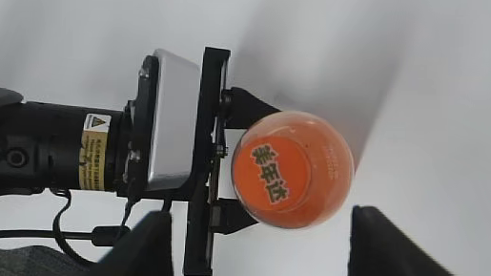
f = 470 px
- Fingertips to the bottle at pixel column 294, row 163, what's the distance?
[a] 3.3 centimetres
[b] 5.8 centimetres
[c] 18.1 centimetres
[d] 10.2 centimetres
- [b]
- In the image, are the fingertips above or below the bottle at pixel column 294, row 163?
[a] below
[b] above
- [a]
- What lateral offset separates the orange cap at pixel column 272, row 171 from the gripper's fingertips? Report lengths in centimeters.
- right 0.5 centimetres
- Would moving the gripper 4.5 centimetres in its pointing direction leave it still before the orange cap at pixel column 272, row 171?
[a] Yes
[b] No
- [a]
